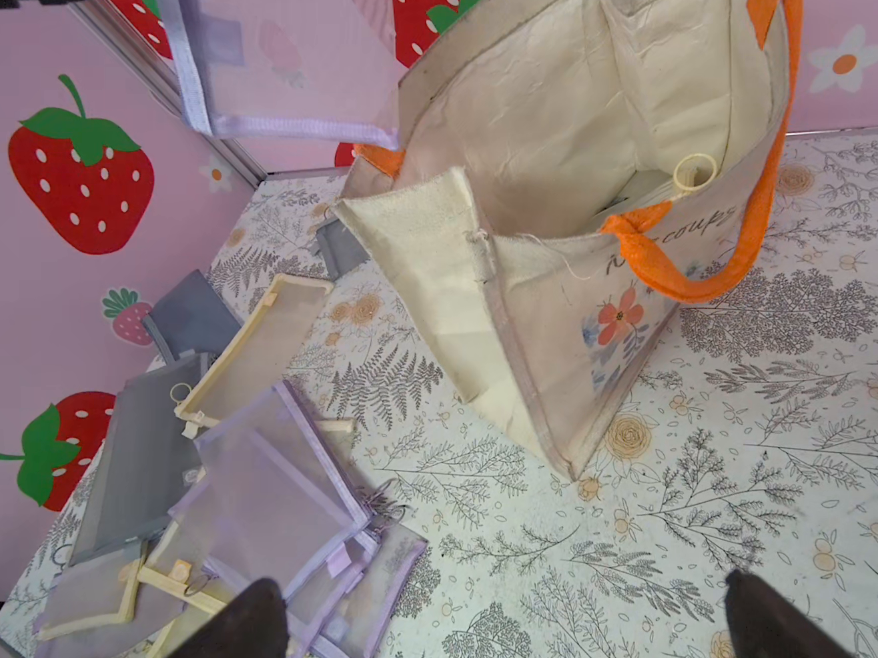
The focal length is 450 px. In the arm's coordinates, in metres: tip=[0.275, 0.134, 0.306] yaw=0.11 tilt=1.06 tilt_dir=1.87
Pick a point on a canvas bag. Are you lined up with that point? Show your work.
Canvas bag: at (562, 97)
Going straight down, the gripper lands at: (629, 646)
Error right in the picture ≈ 0.009 m (measured parallel to the ground, though from here the point appears left of the landing spot)
Error up in the picture ≈ 0.401 m
Picture right, in the arm's axes = (cos(yaw), sin(yaw)) = (cos(0.11), sin(0.11)) = (0.994, 0.110)
Picture up, in the arm's axes = (-sin(yaw), cos(yaw)) = (-0.110, 0.994)
Move = error right · picture right + error up · picture up = 0.009 · (0.994, 0.110) + 0.401 · (-0.110, 0.994) = (-0.035, 0.400) m
Target = tip + move = (0.275, 0.134) + (-0.035, 0.400) = (0.240, 0.534) m
Distance to move = √((-0.035)² + 0.400²) = 0.402 m
Lined up (within 0.02 m)? 0.402 ≥ 0.02, so no
